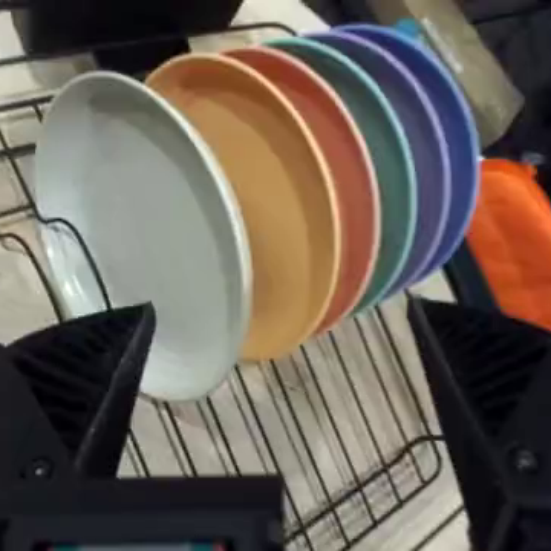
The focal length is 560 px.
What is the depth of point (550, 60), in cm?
217.5
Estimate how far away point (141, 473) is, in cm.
36.6
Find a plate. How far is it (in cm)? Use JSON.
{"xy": [248, 123], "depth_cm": 31.1}
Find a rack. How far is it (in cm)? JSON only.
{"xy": [317, 415], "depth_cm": 43.1}
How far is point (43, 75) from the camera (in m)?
0.38
